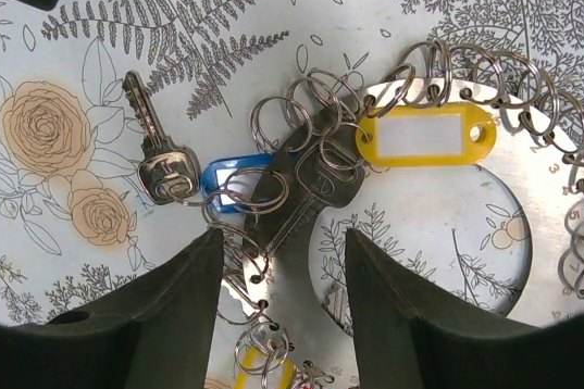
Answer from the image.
Moving the center of a region of interest from the yellow tag at (x=426, y=134) over to the silver key at (x=157, y=163), is the horizontal move to the right or left?
Left
Which way, left or right, is the wrong direction to pan the camera to centre the yellow tag at (x=426, y=134)?
Left
In a per-half count of items, which half's total, left or right, does the silver key at (x=157, y=163) add to?
Left
